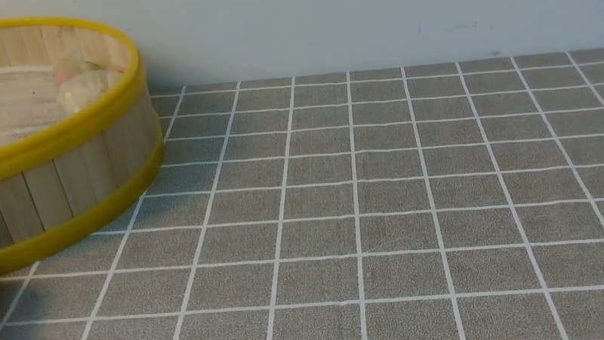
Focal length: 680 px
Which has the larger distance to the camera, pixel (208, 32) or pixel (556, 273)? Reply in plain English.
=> Pixel (208, 32) is farther.
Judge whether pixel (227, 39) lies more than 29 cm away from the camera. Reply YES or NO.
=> YES.
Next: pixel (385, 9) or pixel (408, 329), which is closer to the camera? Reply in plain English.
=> Looks like pixel (408, 329).
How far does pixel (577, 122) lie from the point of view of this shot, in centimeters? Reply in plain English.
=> The camera is 44.5 cm from pixel (577, 122).
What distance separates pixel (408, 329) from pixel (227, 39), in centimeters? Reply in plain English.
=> Roughly 31.9 cm in a straight line.
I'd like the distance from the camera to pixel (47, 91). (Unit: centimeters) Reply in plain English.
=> Its depth is about 51.2 cm.
